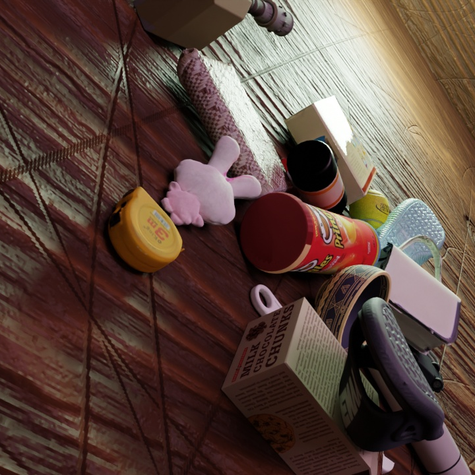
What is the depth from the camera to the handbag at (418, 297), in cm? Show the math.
Edge pixels: (389, 242), (435, 348)
True size across the line of sight ~ 17.4 cm
Size in the image = sqrt((435 - 389)**2 + (348 - 242)**2) = 116 px
Focal length ~ 610 px
Distance = focal length * true size / size in the image = 610 * 17.4 / 116 = 91.5 cm
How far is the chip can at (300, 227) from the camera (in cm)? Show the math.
Edge pixels: (239, 235), (377, 235)
True size across the line of sight ~ 16.7 cm
Size in the image = 377 - 239 = 138 px
Distance = focal length * true size / size in the image = 610 * 16.7 / 138 = 73.8 cm
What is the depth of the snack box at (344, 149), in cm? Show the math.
Edge pixels: (308, 106), (361, 198)
True size across the line of sight ~ 16.8 cm
Size in the image = sqrt((361 - 308)**2 + (198 - 106)**2) = 106 px
Distance = focal length * true size / size in the image = 610 * 16.8 / 106 = 96.7 cm
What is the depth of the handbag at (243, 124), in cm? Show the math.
Edge pixels: (193, 49), (270, 192)
True size across the line of sight ~ 19.2 cm
Size in the image = sqrt((270 - 193)**2 + (192 - 49)**2) = 162 px
Distance = focal length * true size / size in the image = 610 * 19.2 / 162 = 72.3 cm
